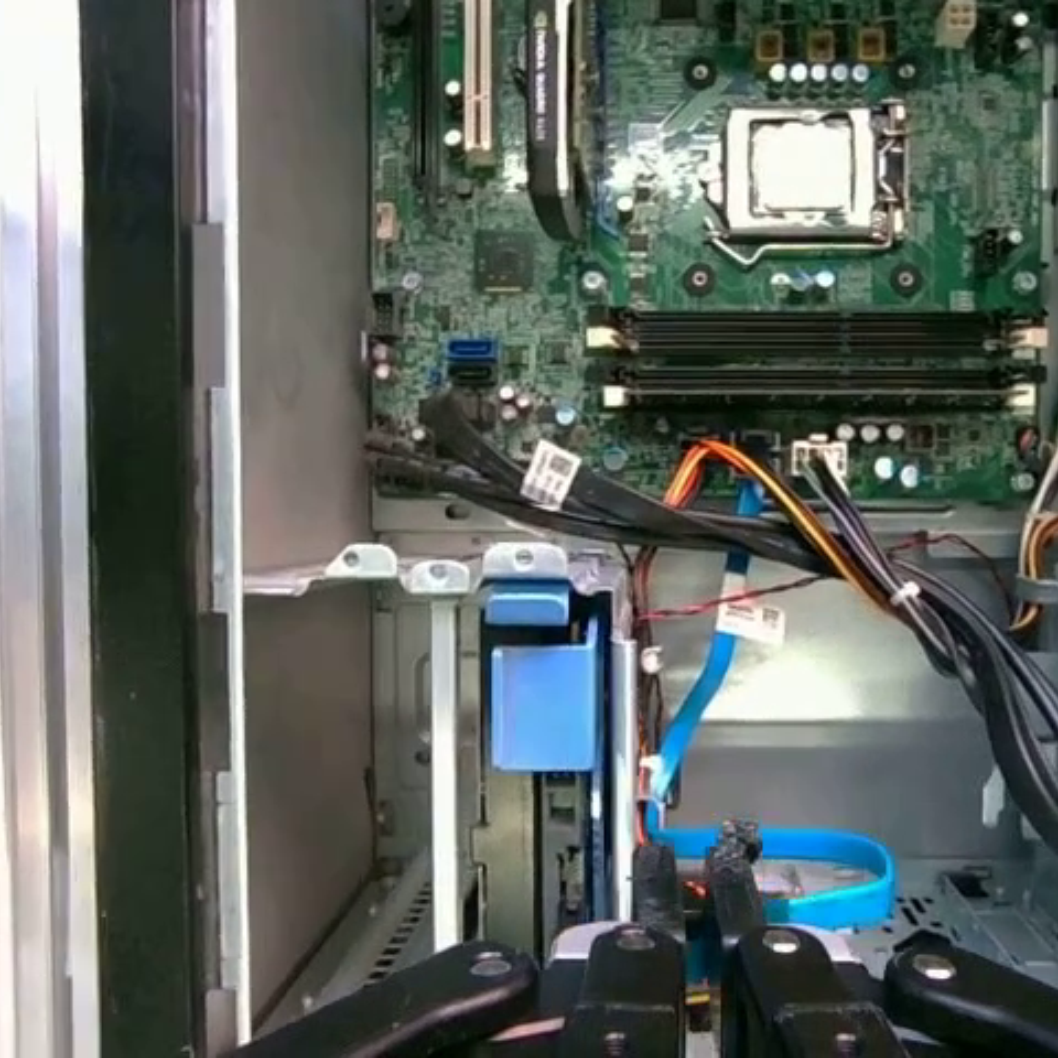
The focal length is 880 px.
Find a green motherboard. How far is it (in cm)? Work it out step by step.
Location: (774, 254)
Edge pixels: (374, 248), (1041, 253)
Size in the image = sqrt((1041 - 374)^2 + (253 - 248)^2) = 667 px
True size: about 24.3 cm
Depth = focal length * true size / size in the image = 880 * 24.3 / 667 = 32.1 cm
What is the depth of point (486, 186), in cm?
31.7
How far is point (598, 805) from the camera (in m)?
0.191
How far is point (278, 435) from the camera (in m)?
0.240
